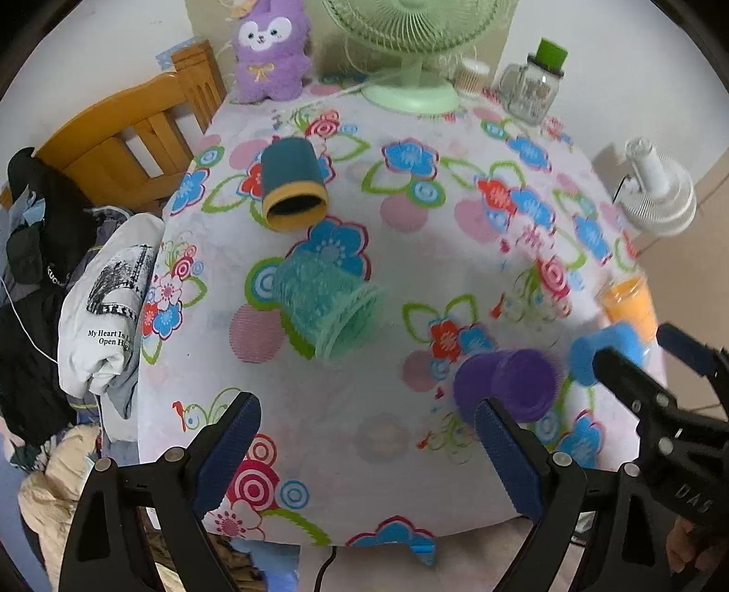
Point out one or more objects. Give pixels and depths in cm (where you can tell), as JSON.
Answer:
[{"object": "wooden chair", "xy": [126, 146]}, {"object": "green cup", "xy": [326, 309], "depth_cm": 19.5}]

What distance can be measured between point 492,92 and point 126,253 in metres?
0.82

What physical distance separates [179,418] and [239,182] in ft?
0.94

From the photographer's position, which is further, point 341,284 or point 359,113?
point 359,113

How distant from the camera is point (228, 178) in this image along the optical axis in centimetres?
32.9

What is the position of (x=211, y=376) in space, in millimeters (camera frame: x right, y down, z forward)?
(-147, 75, 236)

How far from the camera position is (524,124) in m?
0.41

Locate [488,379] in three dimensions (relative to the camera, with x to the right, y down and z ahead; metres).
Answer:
(0.085, 0.056, 0.177)

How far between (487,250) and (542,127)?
388 mm

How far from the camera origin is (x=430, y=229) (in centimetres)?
30.1

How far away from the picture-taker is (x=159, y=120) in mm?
414

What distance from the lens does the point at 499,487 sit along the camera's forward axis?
0.20 metres

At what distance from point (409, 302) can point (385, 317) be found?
2.9 centimetres

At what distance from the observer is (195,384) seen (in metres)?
0.23

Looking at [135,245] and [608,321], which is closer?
[608,321]

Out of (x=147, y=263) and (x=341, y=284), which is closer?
(x=341, y=284)

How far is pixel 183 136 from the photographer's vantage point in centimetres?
50.8

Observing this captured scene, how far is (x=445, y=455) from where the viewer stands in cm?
21.7
